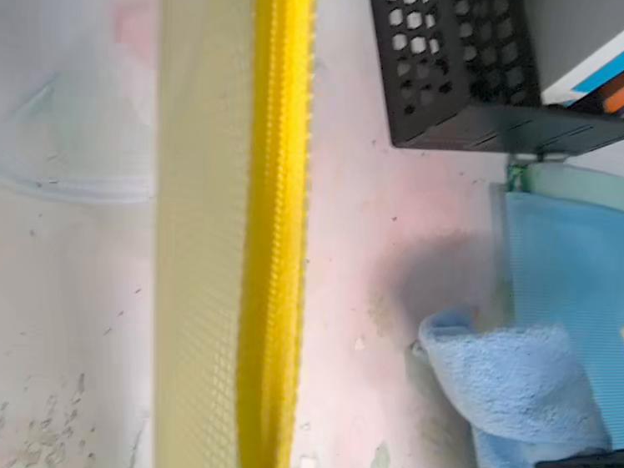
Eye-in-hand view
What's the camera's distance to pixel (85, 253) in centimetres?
35.3
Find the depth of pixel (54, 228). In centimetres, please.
34.6
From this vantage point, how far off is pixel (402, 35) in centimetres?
49.7
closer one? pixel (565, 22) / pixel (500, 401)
pixel (500, 401)
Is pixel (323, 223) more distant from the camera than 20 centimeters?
yes
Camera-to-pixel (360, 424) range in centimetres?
43.9
